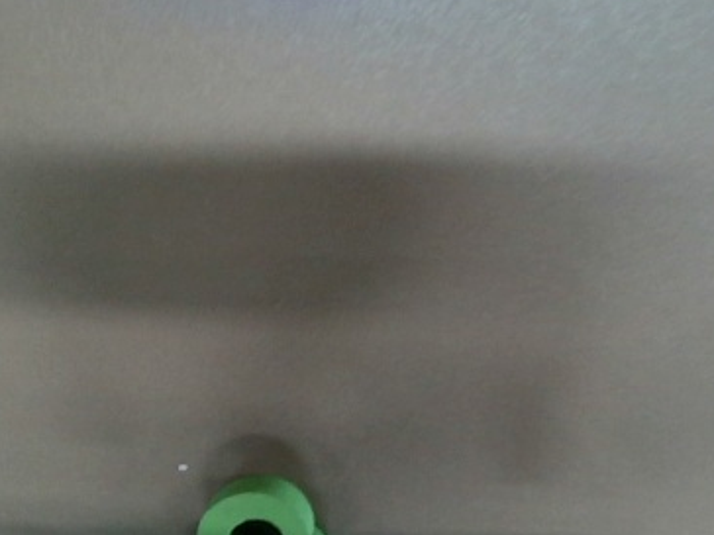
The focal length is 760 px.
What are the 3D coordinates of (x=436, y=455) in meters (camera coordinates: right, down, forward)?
(0.017, 0.039, 0.156)

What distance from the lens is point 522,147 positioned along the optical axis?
0.462ft

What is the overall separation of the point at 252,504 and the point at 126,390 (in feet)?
0.115

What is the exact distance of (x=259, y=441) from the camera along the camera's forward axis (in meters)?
0.157

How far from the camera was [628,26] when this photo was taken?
13.5 centimetres

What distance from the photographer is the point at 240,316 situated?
0.151 m

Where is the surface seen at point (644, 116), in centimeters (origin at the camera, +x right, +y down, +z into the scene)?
(5.2, -2.7, 13.8)

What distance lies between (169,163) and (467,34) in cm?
6.0

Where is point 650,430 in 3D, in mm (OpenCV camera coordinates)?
(60, 33, 152)

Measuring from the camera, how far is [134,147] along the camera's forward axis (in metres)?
0.145

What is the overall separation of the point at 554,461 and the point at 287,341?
60mm

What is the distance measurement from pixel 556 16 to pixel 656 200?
0.038 metres

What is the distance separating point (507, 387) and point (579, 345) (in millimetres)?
16

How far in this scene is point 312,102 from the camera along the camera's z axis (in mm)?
141

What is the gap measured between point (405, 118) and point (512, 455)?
72 millimetres

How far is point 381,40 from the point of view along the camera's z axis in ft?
0.452

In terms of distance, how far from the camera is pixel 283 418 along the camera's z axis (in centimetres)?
15.6

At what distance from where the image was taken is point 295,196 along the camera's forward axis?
0.145m
